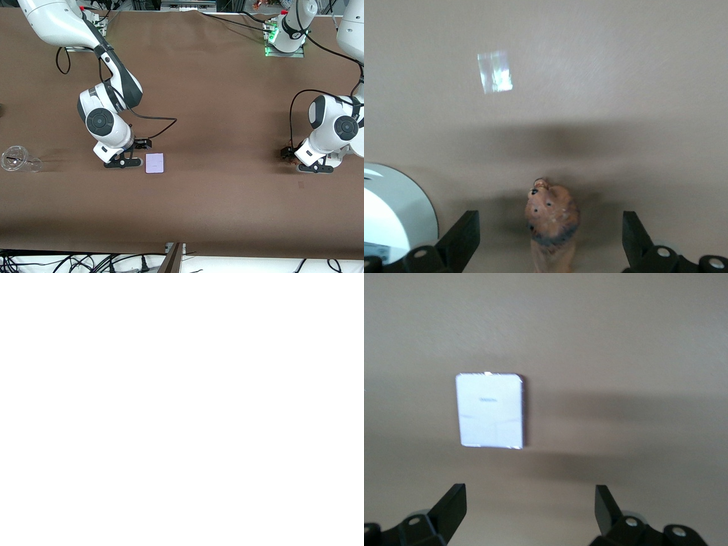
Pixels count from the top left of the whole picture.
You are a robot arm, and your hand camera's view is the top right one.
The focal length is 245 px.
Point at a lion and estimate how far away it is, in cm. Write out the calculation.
Position in the image: (550, 222)
Endpoints: (527, 225), (578, 225)
Size in the image = 578 − 527 = 51 px
Real size ≈ 3.0 cm
Depth = focal length × real size / size in the image = 245 × 3.0 / 51 = 14.4 cm
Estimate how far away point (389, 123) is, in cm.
19.5
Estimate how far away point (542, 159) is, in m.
0.200
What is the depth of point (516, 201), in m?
0.203
